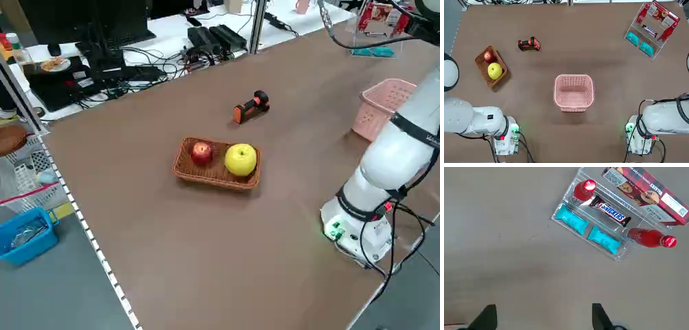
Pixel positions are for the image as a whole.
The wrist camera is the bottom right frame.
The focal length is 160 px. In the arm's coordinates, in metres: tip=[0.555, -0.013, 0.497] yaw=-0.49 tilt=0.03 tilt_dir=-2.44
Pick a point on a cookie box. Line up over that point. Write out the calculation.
Cookie box: pixel (649, 188)
Spot straight below the gripper: (554, 243)
Error right in the image ≈ 0.230 m
Error up in the image ≈ 0.158 m
Image right, in the arm's axes = (cos(yaw), sin(yaw)) = (cos(-0.49), sin(-0.49)) = (0.882, -0.471)
Image up, in the arm's axes = (-sin(yaw), cos(yaw)) = (0.471, 0.882)
Move = error right × image right + error up × image up = 0.230 × (0.882, -0.471) + 0.158 × (0.471, 0.882) = (0.277, 0.031) m
New position = tip + move = (0.555, -0.013) + (0.277, 0.031) = (0.832, 0.018) m
Distance to move = √(0.277² + 0.031²) = 0.279 m
Lined up to begin with (within 0.02 m)? 0.279 ≥ 0.02, so no
